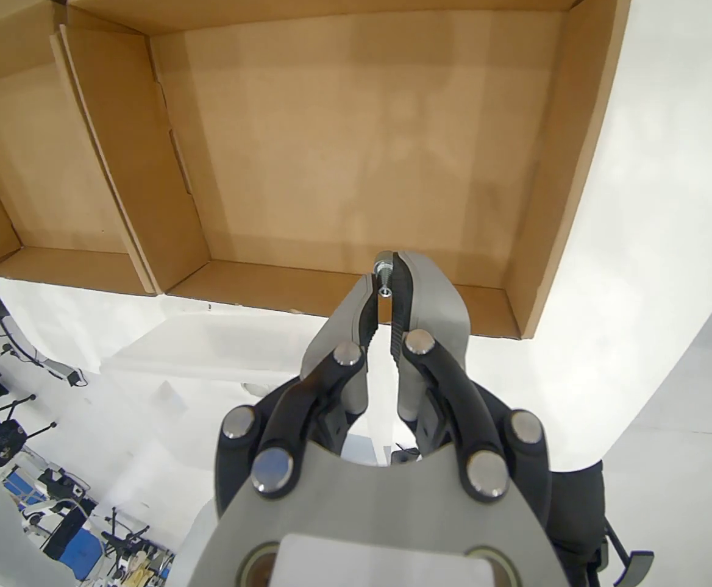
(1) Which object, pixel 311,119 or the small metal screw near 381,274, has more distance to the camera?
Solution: Pixel 311,119.
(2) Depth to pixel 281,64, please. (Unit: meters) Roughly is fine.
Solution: Estimated at 0.20 meters.
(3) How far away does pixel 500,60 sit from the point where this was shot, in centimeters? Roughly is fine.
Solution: Estimated at 16 centimeters.
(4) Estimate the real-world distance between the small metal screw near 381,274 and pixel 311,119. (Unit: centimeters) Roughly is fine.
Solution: They're about 17 centimeters apart.
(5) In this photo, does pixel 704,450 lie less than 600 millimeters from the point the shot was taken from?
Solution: No.
